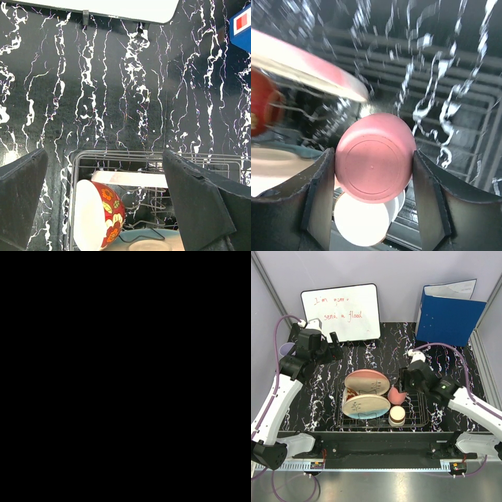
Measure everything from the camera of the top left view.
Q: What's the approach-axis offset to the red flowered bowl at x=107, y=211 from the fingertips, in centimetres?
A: 1.7 centimetres
